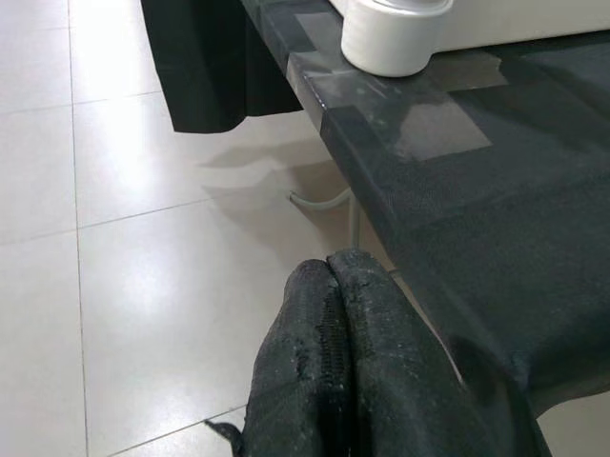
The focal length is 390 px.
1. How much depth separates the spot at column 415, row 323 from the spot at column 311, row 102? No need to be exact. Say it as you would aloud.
Two hundred seven millimetres
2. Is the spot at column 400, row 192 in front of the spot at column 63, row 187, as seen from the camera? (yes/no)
Yes
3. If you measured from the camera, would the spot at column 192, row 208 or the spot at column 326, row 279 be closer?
The spot at column 326, row 279
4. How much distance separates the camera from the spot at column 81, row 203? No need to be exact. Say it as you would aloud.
One thousand one hundred fifty-two millimetres
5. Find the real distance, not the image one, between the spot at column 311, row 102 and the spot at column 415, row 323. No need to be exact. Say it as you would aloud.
Two hundred thirty-three millimetres
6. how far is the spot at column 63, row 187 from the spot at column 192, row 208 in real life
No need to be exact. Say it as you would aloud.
Four hundred eight millimetres
